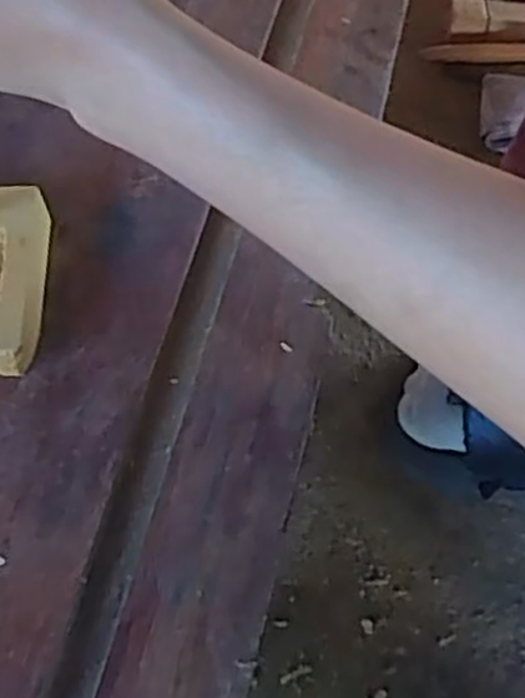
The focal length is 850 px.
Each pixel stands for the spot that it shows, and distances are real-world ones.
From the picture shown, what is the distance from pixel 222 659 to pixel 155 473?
0.08 metres

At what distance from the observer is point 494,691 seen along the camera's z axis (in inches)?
19.78

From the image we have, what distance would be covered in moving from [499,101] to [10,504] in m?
0.51

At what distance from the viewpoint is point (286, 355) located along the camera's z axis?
0.39 metres

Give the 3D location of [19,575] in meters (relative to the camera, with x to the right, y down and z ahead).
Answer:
(-0.094, 0.087, 0.344)

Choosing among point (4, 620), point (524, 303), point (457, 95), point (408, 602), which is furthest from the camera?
point (457, 95)

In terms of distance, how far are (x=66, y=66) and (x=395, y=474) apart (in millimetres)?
384

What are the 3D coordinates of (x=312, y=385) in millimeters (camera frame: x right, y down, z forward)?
(22, 16, 380)

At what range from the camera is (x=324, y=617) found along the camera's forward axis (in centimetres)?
51.7

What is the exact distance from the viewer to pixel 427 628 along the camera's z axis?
0.52 meters

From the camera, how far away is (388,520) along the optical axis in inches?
21.49

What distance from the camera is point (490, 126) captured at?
0.66 metres

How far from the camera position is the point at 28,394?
0.38 meters

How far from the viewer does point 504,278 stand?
0.716 feet

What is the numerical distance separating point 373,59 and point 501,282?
29.0 centimetres

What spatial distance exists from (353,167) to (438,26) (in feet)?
1.97

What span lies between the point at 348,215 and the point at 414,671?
0.36 metres

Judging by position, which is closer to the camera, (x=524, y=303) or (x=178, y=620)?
(x=524, y=303)

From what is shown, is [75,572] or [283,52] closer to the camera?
[75,572]

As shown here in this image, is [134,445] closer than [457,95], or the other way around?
[134,445]

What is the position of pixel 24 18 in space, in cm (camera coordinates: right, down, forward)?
(-6.7, -9.3, 23.4)

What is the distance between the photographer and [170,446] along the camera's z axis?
0.38m

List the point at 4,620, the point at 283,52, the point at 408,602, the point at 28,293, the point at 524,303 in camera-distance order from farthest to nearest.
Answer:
1. the point at 408,602
2. the point at 283,52
3. the point at 28,293
4. the point at 4,620
5. the point at 524,303
